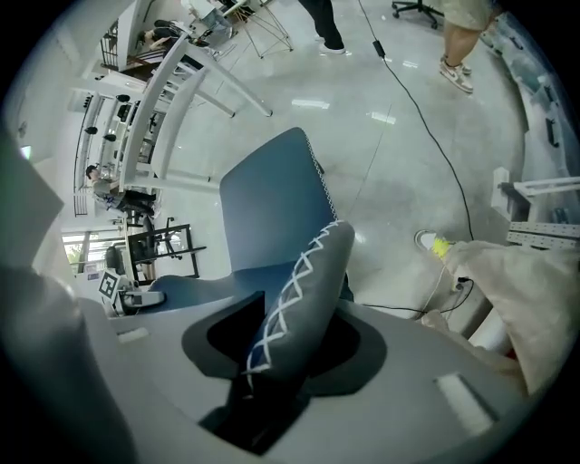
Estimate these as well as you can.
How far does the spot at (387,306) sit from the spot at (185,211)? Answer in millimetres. 2248 mm
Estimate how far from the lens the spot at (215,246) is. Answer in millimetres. 1280 mm
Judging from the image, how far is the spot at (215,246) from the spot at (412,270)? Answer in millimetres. 1558 mm
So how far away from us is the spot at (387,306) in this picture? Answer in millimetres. 612 mm
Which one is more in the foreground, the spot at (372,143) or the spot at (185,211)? the spot at (372,143)
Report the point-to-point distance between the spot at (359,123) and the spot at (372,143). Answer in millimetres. 150 mm
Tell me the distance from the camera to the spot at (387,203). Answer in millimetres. 602 mm
